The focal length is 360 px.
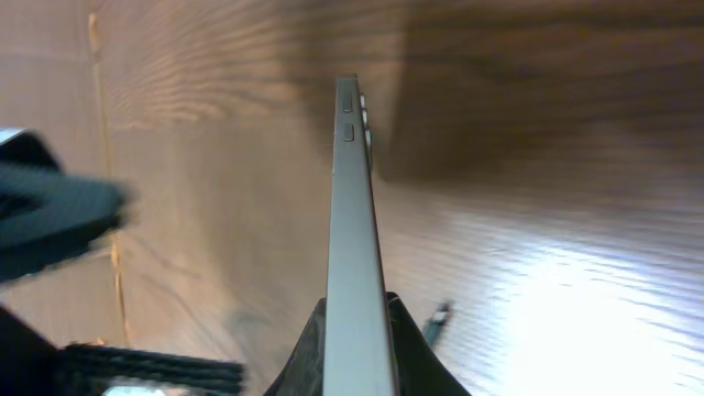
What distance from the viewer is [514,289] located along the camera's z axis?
157mm

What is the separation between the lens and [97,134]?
2.251 feet

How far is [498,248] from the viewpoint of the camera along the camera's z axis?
160mm

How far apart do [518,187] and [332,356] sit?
0.394 feet

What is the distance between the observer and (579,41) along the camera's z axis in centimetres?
12.9

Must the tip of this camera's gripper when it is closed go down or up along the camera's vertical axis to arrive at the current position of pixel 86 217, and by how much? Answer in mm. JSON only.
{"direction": "up", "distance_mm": 30}

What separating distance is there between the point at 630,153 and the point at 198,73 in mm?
365

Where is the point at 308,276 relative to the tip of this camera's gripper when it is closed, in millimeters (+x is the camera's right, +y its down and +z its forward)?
(-30, 25, 171)

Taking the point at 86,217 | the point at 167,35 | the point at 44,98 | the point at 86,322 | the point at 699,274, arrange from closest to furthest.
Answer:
the point at 86,217
the point at 699,274
the point at 167,35
the point at 44,98
the point at 86,322

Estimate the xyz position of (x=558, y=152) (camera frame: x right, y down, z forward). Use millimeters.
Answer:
(82, -17, 138)

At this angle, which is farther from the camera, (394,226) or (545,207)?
(394,226)

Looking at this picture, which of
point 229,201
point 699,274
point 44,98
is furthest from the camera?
point 44,98

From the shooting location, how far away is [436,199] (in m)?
0.180

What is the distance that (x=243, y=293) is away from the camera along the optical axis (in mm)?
345

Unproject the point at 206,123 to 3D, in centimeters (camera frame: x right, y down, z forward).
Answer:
(-14.5, -7.4, 36.2)

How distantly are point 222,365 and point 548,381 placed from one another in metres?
0.136

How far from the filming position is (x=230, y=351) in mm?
385

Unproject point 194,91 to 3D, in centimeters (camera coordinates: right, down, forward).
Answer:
(-16.3, -11.0, 37.5)

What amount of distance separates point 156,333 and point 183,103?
401 millimetres

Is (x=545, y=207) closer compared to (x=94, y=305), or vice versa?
(x=545, y=207)

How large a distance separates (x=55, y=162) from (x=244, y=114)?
0.550 ft

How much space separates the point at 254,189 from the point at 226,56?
0.405 feet

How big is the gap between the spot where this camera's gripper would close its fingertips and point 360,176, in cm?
4.1

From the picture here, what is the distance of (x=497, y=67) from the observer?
5.95 inches

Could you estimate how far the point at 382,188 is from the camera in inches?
8.06

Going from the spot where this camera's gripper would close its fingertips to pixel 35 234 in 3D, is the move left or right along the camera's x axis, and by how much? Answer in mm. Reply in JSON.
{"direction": "left", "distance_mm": 62}
